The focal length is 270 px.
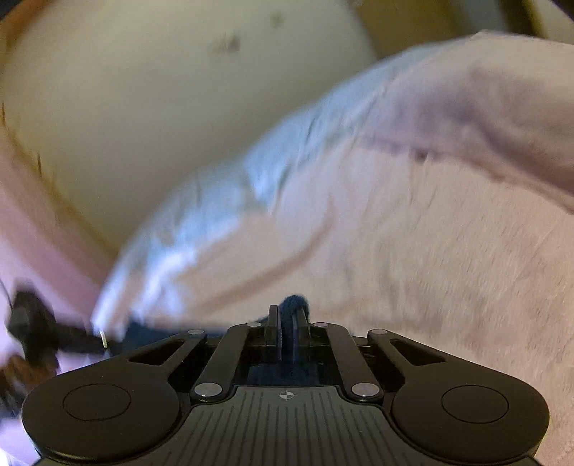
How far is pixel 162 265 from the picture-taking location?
0.452 meters

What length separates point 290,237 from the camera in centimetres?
35.3

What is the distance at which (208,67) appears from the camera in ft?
3.522

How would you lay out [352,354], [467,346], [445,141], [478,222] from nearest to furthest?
[352,354] → [467,346] → [478,222] → [445,141]

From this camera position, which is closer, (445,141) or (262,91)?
(445,141)

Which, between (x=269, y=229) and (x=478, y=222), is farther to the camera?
(x=269, y=229)

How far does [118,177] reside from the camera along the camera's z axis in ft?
3.659

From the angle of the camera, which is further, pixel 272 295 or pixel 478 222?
pixel 272 295

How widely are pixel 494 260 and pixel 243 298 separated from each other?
0.271 metres

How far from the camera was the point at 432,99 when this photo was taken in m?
0.286

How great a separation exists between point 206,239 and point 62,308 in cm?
90.5

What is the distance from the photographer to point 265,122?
1.316 m

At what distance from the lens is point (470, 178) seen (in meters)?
0.230

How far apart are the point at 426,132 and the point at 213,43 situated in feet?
4.123

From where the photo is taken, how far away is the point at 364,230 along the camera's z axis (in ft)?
0.924

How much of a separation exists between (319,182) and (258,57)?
1154mm

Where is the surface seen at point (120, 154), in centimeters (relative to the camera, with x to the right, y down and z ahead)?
(-82.7, -46.8, 106.4)

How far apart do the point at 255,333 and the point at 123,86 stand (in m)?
1.384

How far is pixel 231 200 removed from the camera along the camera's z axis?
0.523m

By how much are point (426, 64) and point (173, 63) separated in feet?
3.836

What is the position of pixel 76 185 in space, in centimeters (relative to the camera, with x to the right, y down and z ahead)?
(-112.2, -34.1, 105.2)

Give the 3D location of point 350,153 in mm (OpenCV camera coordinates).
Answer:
(102, -156, 407)

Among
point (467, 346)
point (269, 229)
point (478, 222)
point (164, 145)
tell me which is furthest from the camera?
point (164, 145)
